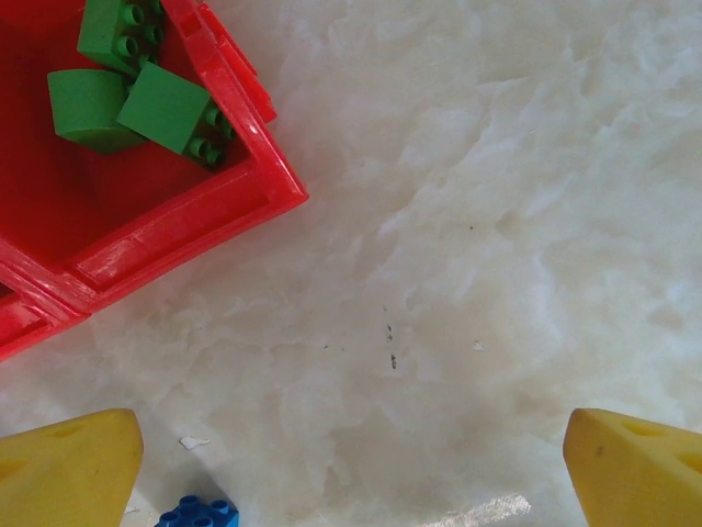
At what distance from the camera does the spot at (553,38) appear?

Its depth is about 202 millimetres.

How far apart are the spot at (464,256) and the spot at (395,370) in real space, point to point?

Looks like 63 millimetres.

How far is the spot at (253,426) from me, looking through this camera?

Approximately 217 millimetres.

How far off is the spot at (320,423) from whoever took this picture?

Approximately 211 millimetres.

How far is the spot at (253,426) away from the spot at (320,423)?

Roughly 35 millimetres.

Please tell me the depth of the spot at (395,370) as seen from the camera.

It's 207 millimetres away.

